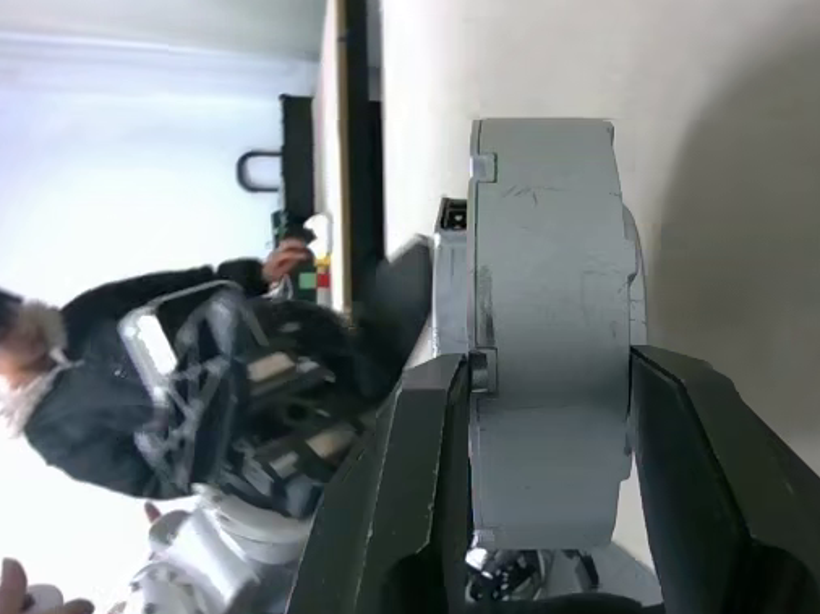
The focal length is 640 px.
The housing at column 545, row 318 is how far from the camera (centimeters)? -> I'd say 9.5cm.
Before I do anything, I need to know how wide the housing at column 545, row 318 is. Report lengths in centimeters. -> Probably around 2.4cm.
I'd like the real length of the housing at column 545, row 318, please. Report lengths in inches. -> About 3.1in, I think.
